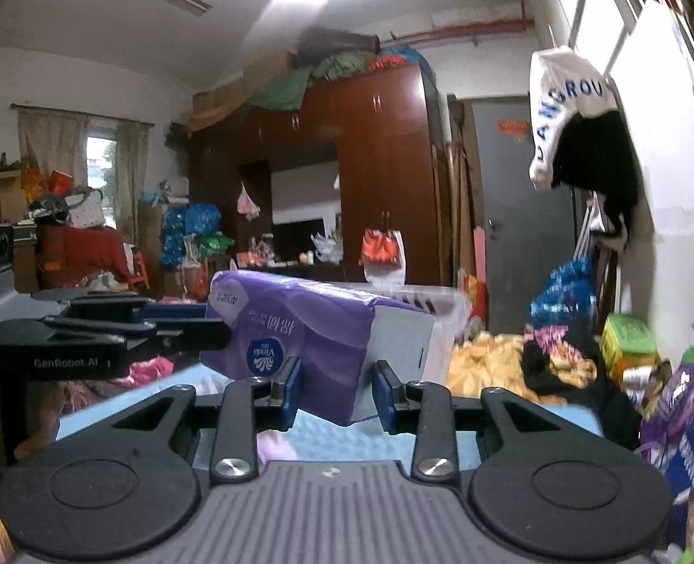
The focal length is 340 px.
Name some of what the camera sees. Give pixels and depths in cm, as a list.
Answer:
- brown wardrobe [378, 183]: 261.7 cm
- tissue pack [309, 336]: 14.4 cm

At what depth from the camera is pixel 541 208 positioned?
7.797ft

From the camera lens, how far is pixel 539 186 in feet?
3.703

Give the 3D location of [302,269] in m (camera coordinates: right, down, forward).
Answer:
(-0.397, -0.113, 3.053)

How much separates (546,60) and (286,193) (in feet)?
9.757

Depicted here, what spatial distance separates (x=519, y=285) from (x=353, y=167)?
1626 millimetres

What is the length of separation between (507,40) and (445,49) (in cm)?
63.2

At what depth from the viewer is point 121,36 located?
91.75 inches

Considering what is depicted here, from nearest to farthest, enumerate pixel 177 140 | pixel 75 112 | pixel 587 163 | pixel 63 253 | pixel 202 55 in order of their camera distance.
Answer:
1. pixel 587 163
2. pixel 63 253
3. pixel 75 112
4. pixel 202 55
5. pixel 177 140

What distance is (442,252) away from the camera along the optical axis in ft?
8.387

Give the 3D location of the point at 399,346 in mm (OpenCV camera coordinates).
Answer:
(24, 29, 156)

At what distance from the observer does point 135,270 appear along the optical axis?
3.202 m

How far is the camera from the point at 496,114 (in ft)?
7.906

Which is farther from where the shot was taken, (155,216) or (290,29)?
(155,216)

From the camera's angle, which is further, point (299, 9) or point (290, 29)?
point (290, 29)

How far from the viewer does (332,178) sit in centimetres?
332.5

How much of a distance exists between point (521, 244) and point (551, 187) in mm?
1496

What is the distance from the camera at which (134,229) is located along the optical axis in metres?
3.318
